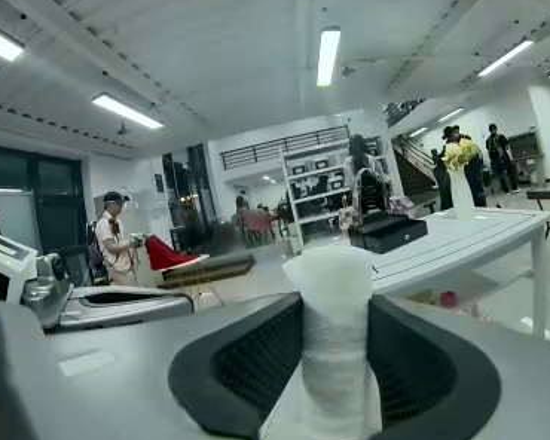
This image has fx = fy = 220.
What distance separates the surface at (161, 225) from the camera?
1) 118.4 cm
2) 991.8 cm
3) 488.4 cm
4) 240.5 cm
3
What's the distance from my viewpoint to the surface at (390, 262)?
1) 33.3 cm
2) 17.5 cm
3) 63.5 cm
3
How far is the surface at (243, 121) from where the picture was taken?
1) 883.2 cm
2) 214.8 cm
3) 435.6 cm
3
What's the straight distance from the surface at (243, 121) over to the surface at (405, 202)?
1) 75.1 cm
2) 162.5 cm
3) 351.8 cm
3
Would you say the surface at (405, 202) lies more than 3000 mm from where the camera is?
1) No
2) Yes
1
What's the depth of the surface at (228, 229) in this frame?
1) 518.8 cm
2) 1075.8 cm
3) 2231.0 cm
1
